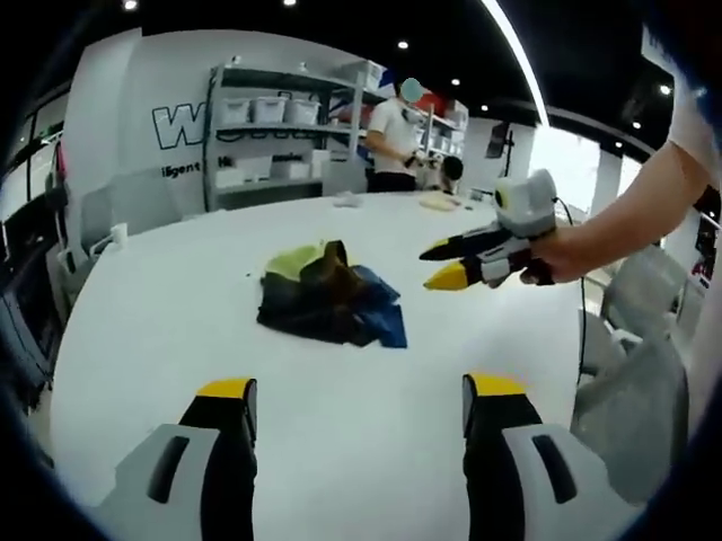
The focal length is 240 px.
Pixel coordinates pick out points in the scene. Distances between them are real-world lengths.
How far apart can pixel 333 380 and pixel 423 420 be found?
0.115 meters

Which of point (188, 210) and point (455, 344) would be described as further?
point (188, 210)

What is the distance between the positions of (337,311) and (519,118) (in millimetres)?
6134

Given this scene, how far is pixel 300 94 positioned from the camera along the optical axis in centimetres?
224.2

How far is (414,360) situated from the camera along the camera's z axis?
0.301 meters

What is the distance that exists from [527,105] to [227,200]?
18.255ft

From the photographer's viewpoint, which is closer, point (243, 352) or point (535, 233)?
point (535, 233)

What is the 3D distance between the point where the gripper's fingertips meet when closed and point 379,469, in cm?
14.2

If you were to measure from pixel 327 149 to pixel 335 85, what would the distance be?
90.6 centimetres

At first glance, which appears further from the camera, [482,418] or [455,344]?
[455,344]

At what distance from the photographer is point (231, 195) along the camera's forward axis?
2118mm

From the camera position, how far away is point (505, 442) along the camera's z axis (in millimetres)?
51

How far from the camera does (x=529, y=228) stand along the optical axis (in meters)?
0.221

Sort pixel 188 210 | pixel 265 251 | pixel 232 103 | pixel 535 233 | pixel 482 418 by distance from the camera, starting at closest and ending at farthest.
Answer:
1. pixel 482 418
2. pixel 535 233
3. pixel 265 251
4. pixel 232 103
5. pixel 188 210

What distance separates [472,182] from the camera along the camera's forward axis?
463.3cm

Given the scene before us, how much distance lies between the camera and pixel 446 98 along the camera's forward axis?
3822 mm

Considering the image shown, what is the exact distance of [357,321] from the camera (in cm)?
34.3

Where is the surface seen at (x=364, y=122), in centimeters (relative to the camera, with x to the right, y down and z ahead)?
(-0.9, -195.8, 273.5)

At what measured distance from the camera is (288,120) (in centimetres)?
184.1

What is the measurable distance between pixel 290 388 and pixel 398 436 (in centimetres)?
13.2

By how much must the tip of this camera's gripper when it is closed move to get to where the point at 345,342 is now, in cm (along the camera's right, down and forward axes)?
(-2.5, 4.8, 19.5)

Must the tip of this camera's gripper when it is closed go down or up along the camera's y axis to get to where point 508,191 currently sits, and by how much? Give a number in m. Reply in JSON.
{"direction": "up", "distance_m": 0.140}

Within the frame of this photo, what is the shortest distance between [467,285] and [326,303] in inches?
7.49

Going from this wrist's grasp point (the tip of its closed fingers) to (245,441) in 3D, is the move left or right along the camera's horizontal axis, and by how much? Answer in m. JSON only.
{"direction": "left", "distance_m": 0.041}

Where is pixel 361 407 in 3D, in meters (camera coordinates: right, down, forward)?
(-0.004, 0.149, 0.231)

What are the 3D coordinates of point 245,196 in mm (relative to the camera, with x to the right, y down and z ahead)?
(-1278, -786, 2239)

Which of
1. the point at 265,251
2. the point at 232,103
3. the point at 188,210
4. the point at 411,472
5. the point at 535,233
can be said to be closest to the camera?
the point at 411,472
